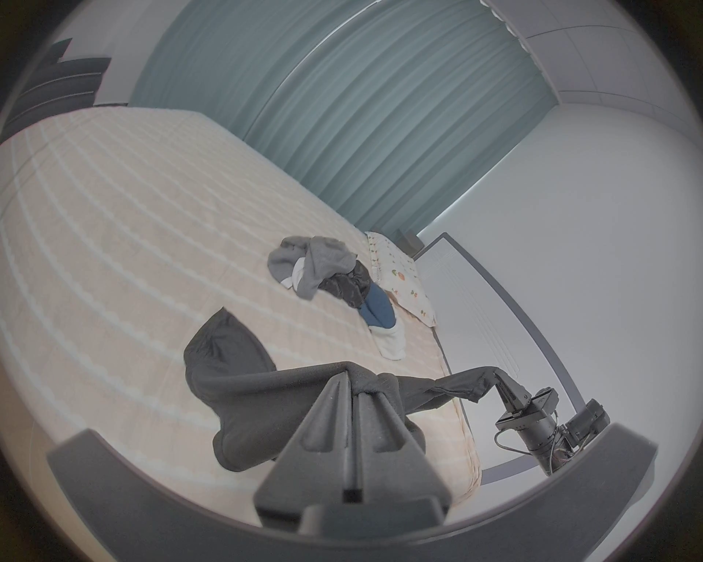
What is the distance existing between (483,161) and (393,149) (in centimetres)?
83.7

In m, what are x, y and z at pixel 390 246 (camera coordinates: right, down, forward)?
(0.275, -0.233, 1.264)

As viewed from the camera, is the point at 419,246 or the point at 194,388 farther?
the point at 419,246

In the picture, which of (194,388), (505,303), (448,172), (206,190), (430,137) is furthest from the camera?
(448,172)

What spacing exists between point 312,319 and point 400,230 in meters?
1.499

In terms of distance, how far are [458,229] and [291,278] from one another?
4.373 feet

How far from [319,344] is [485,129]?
6.588ft

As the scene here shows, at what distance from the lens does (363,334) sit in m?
0.563

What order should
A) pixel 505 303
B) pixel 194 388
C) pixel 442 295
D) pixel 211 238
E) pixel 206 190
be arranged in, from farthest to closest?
pixel 442 295, pixel 505 303, pixel 206 190, pixel 211 238, pixel 194 388

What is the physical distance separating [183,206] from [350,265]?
1.604 ft

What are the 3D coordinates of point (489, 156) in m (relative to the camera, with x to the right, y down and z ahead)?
(1.232, -1.106, 1.255)

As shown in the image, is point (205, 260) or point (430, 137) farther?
point (430, 137)

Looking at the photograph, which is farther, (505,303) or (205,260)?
(505,303)

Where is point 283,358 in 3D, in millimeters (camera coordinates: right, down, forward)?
(-126, 147, 334)

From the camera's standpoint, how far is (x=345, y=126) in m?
1.180

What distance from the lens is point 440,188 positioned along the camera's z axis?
147.2 cm

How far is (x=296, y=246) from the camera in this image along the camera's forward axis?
547 millimetres

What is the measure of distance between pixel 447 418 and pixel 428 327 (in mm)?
493

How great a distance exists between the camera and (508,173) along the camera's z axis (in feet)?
3.660

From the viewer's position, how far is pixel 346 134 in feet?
3.994

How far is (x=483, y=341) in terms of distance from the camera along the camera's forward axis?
0.727 metres

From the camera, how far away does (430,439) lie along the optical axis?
16.75 inches

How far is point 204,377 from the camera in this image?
0.189m
